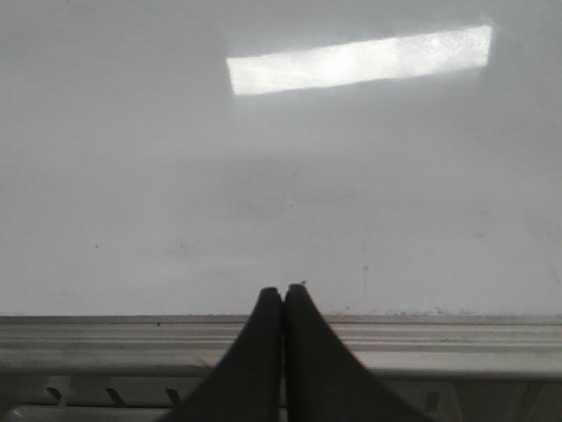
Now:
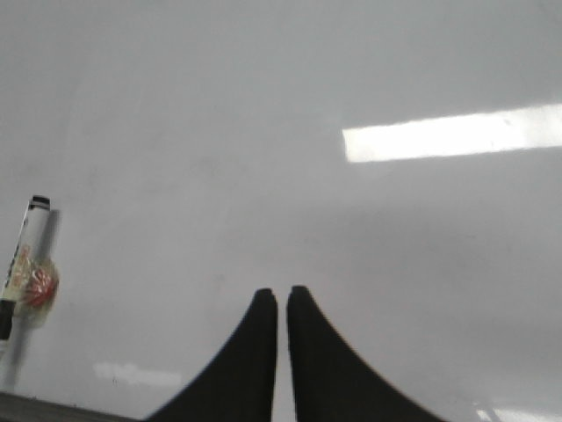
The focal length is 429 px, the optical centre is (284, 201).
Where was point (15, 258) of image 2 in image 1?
out of view
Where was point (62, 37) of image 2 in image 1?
out of view
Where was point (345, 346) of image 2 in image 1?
on the gripper
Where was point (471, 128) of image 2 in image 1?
out of view
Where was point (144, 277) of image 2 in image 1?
out of view
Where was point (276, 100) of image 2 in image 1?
out of view
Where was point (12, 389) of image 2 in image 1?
out of view
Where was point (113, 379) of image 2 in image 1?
out of view
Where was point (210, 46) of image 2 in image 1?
out of view
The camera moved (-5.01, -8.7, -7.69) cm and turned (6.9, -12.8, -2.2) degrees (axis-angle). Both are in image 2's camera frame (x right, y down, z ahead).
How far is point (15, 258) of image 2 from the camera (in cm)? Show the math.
Same point in image 1: out of view, so can't triangulate
Depth ≈ 33.3 cm
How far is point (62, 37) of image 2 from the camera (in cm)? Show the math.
Same point in image 1: out of view, so can't triangulate
Depth ≈ 41.0 cm
